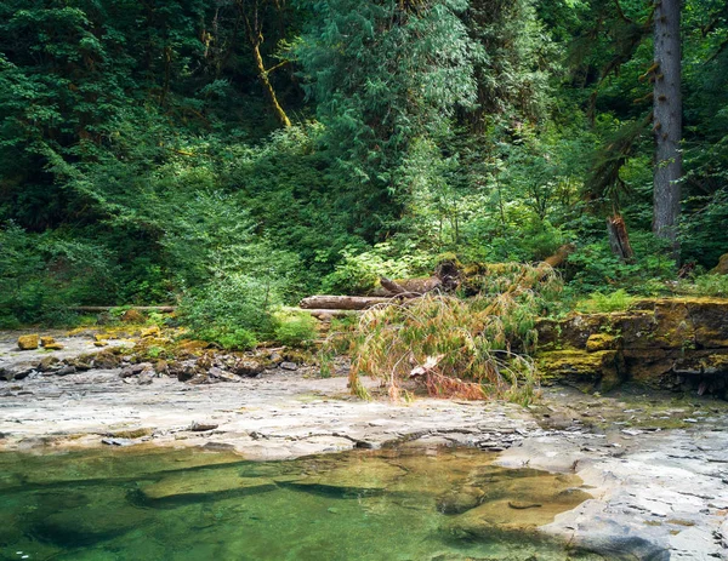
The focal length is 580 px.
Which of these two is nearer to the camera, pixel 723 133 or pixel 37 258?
pixel 723 133

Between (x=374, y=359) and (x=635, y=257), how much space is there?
5.47 meters

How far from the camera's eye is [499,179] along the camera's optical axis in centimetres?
1319

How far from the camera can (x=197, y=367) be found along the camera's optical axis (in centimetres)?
877

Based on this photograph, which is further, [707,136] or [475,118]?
[475,118]

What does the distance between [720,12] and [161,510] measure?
14393 millimetres

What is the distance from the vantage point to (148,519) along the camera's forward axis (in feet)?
11.8

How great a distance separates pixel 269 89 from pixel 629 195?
15.7m

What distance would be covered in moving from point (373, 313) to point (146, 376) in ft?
12.0

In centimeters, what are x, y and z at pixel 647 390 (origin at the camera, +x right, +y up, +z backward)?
(337, -131, -691)

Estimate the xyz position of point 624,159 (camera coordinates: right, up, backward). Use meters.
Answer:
(5.31, 2.48, -11.85)

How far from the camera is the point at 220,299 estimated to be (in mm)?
10727

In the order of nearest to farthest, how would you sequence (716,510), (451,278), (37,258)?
(716,510) → (451,278) → (37,258)

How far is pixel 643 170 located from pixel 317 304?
8568mm

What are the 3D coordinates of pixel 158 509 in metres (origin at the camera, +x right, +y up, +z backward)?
(-1.32, -1.48, -3.74)

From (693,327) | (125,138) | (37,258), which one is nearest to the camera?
(693,327)

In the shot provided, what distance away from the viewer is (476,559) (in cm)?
294

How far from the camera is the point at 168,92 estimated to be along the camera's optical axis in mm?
22969

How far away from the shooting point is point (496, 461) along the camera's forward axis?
4574 mm

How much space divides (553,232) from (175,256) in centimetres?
920

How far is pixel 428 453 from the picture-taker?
15.9 ft

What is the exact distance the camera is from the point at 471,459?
465 centimetres

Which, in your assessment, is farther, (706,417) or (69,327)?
(69,327)
